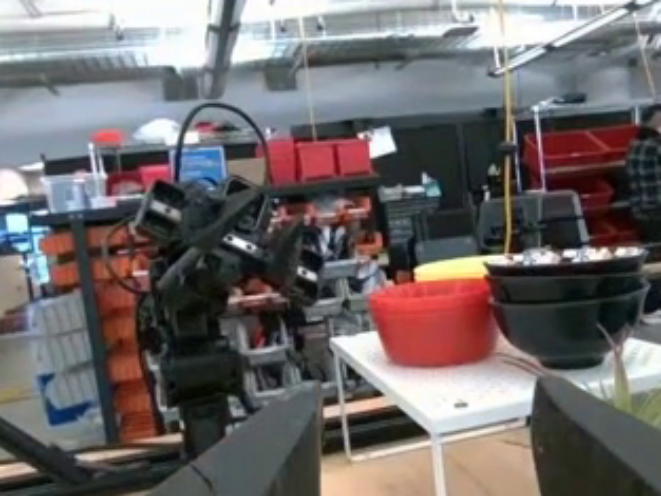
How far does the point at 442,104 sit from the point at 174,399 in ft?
14.036

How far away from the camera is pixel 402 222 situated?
2741 millimetres

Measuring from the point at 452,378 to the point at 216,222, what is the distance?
0.241 m

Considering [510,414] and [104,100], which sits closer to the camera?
[510,414]

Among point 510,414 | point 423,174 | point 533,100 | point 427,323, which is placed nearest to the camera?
point 510,414

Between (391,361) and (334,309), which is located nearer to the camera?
(391,361)

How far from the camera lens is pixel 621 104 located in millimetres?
4718

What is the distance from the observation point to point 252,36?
4656 millimetres

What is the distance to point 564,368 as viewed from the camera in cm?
49.0

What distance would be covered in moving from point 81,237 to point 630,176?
277.6 centimetres

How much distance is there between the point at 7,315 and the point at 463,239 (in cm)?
353.5

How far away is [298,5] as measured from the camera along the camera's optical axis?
14.650 feet

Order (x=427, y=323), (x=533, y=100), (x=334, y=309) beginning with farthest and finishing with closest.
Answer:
(x=533, y=100) → (x=334, y=309) → (x=427, y=323)

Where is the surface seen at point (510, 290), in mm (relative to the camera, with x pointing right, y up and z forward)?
(127, -30, 478)

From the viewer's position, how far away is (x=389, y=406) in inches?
33.00

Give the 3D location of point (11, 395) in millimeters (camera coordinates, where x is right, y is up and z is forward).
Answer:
(-1621, -756, 3498)

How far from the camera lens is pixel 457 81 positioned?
4767mm

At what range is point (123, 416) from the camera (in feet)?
9.168

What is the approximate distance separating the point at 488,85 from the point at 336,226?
292.0 cm

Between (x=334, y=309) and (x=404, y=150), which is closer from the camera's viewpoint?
(x=334, y=309)

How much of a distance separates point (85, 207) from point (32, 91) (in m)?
2.465

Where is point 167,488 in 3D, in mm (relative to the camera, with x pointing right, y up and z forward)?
(-17, -25, 69)

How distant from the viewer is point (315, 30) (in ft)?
15.013
